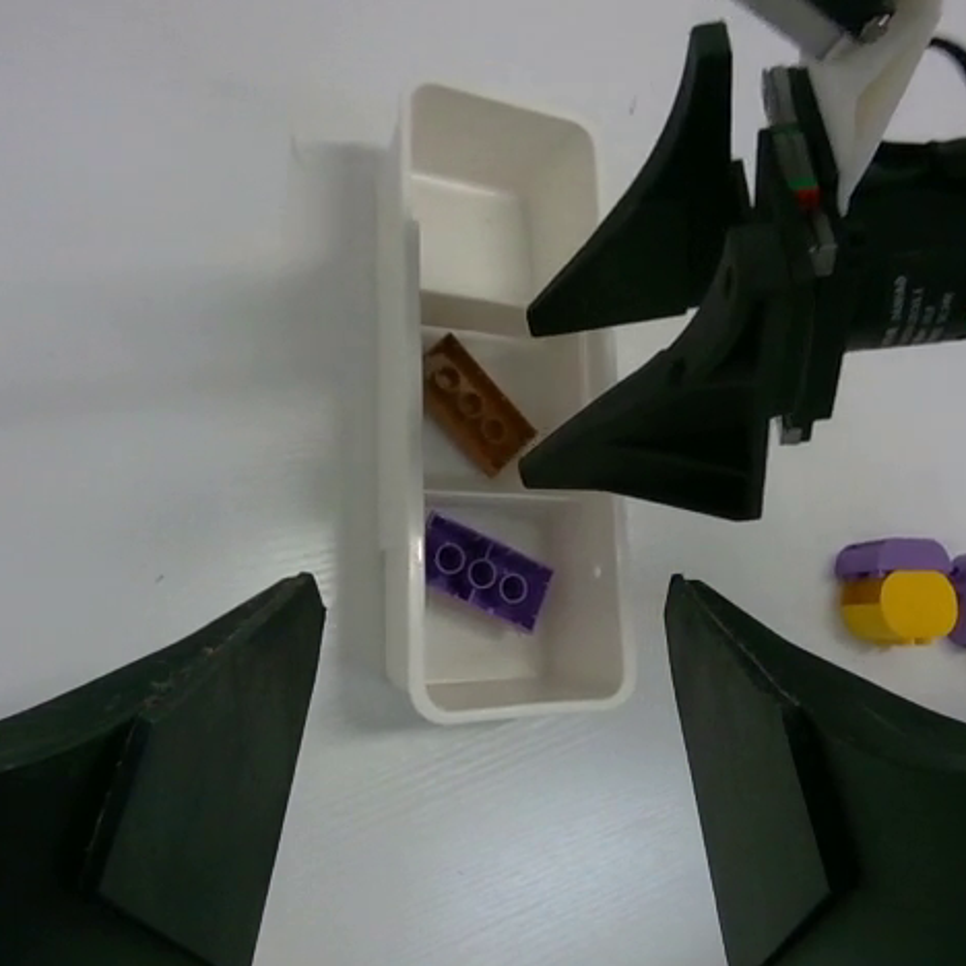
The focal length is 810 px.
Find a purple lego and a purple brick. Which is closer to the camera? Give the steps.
Purple lego: pixel (473, 568), depth ≈ 35.6 cm
Purple brick: pixel (886, 556), depth ≈ 45.6 cm
Compare the depths: 35.6 < 45.6
Closer: purple lego
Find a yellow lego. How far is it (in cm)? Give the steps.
Pixel: (905, 607)
Opposite edges: (841, 607), (956, 607)
Size in pixels = 956 − 841 = 115 px
Actual size ≈ 6.9 cm
Depth = focal length × actual size / size in pixels = 810 × 6.9 / 115 = 48.6 cm
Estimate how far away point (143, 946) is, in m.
0.08
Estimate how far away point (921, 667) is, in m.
0.49
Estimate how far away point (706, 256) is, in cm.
28.7
